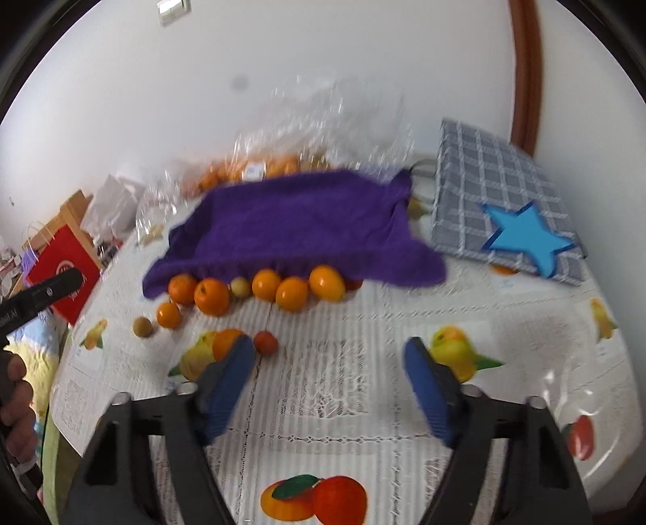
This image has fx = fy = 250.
Query: Checking: how far is the blue star at pixel (530, 234) from my camera right now? Reply in plain English.
Result: The range from the camera to the blue star at pixel (530, 234) is 9.9 inches.
Query: Between the spot at (341, 429) and the pale little fruit at pixel (240, 286), which is nearer the lens? Reply in plain English.
Result: Comparing the pale little fruit at pixel (240, 286) and the spot at (341, 429), the smaller distance from the camera belongs to the spot at (341, 429).
Query: What is the distance between the camera and the small reddish fruit at pixel (265, 343)? Reply in plain English.
Result: Seen from the camera, the small reddish fruit at pixel (265, 343) lies at a depth of 8.6 inches.
